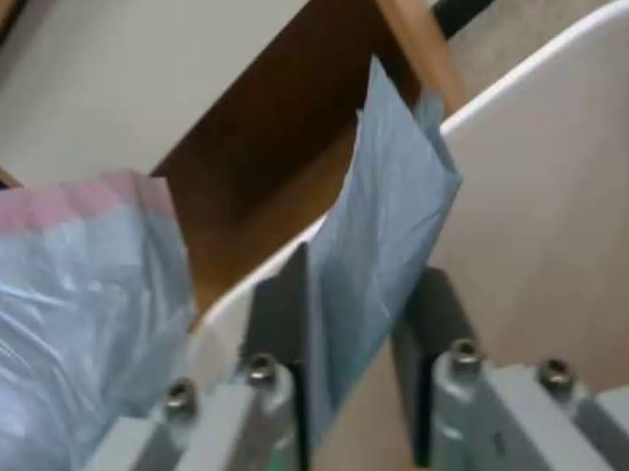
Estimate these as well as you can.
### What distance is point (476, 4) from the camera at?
0.676 metres.

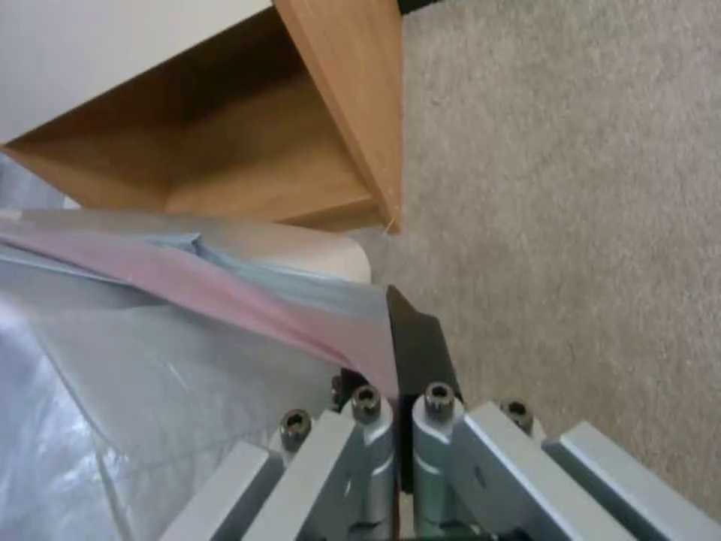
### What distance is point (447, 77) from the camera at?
0.552 metres.

